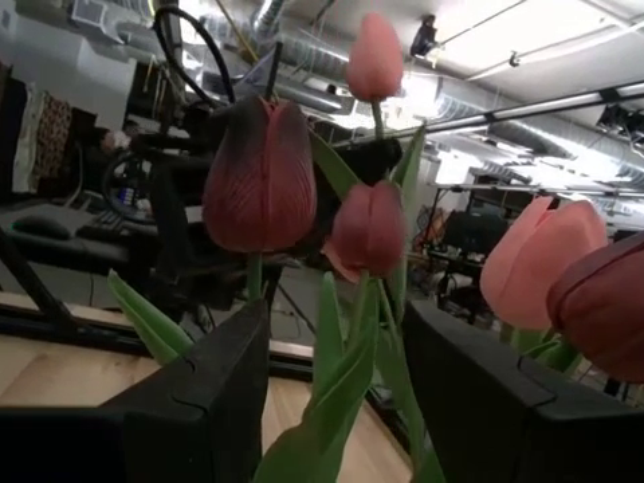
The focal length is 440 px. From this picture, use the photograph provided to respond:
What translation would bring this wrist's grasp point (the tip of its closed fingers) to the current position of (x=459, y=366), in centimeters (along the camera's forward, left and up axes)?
(-3.1, -1.9, -0.3)

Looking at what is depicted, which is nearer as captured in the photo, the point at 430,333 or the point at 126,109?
the point at 430,333

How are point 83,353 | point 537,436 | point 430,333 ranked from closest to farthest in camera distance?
1. point 537,436
2. point 430,333
3. point 83,353

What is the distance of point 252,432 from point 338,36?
15.845ft

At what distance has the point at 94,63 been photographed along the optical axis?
4781mm

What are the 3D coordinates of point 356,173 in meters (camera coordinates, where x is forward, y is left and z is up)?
(0.247, -0.019, 0.038)

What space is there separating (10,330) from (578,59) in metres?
4.560

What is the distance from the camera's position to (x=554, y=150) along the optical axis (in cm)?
531.2

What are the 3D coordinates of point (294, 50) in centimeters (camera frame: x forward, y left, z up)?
(449.1, 28.8, 196.9)

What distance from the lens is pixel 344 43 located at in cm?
447.3

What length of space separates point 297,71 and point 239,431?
5.275m

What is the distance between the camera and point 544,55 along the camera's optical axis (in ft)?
13.040

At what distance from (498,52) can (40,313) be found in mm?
4396

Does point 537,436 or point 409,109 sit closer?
point 537,436

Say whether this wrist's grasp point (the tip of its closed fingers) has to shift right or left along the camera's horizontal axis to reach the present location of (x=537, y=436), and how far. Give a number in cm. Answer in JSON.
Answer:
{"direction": "right", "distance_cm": 2.3}

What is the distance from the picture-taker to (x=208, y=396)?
0.200ft

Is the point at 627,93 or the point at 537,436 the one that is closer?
the point at 537,436

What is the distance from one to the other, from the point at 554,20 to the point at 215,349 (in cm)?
431.5

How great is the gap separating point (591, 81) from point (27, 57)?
18.539 feet

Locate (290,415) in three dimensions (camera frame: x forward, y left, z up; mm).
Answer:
(627, 46, -250)

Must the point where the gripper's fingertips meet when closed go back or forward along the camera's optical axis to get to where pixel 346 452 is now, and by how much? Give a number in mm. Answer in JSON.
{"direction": "forward", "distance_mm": 459}

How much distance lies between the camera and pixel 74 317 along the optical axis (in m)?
0.692

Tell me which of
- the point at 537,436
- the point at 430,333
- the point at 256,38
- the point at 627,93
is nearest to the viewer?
the point at 537,436

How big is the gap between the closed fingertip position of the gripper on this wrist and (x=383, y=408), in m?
0.649

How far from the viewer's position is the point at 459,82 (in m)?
4.717

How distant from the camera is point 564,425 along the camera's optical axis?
0.176 ft

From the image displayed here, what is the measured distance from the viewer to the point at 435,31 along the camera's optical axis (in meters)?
4.007
